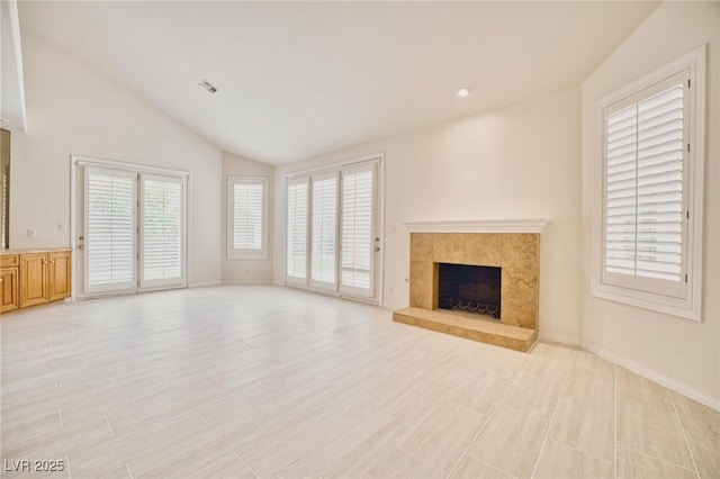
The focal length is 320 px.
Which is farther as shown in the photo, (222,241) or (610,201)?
(222,241)

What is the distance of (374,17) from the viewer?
3.10m

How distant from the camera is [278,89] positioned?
461cm

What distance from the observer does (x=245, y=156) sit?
738 centimetres

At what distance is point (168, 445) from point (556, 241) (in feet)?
13.0

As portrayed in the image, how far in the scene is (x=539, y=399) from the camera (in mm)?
2328

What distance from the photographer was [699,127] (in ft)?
7.75

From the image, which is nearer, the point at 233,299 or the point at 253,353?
the point at 253,353

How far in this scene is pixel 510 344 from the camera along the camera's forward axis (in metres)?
3.35

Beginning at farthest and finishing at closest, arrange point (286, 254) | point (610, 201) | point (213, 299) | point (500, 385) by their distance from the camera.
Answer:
point (286, 254)
point (213, 299)
point (610, 201)
point (500, 385)

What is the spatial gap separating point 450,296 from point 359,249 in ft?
5.77

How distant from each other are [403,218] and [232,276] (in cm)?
461

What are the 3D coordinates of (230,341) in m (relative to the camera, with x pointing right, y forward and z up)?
(-1.43, 3.51, -1.12)

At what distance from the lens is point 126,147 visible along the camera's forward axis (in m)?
5.88

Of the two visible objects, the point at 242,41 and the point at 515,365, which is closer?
the point at 515,365

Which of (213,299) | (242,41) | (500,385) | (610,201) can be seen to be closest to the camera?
(500,385)

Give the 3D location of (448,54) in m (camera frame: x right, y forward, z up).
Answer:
(0.93, 3.36, 1.95)

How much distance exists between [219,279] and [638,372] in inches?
290

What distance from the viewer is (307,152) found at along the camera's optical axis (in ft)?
21.1

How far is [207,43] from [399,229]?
3629 mm

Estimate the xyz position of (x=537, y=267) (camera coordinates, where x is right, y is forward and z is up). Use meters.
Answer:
(2.02, 3.62, -0.31)

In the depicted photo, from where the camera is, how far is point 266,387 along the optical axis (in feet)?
8.13

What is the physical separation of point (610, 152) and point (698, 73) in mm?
834
